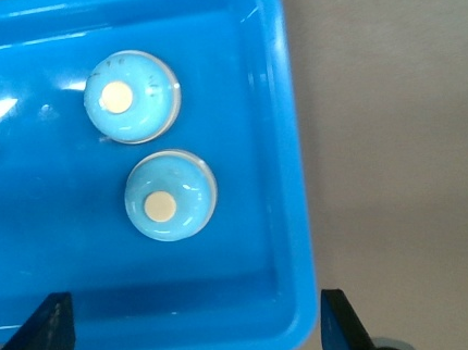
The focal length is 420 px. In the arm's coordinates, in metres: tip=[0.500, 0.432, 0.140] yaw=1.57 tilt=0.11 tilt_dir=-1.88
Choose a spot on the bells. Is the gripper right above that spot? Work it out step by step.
Bells: pixel (131, 98)
Where the gripper would land: (229, 211)
Offset right in the picture ≈ -0.057 m
Offset up in the picture ≈ 0.082 m
Picture right, in the arm's axes = (cos(yaw), sin(yaw)) = (cos(1.57), sin(1.57)) = (0.001, 1.000)
Picture up, in the arm's axes = (-sin(yaw), cos(yaw)) = (-1.000, 0.001)
Move = offset right * picture right + offset up * picture up = -0.057 * (0.001, 1.000) + 0.082 * (-1.000, 0.001) = (-0.082, -0.057) m
Target = tip + move = (0.500, 0.432) + (-0.082, -0.057) = (0.418, 0.375) m
Distance to move = sqrt((-0.082)^2 + (-0.057)^2) = 0.100 m
Lined up (within 0.02 m)? 0.100 >= 0.02, so no
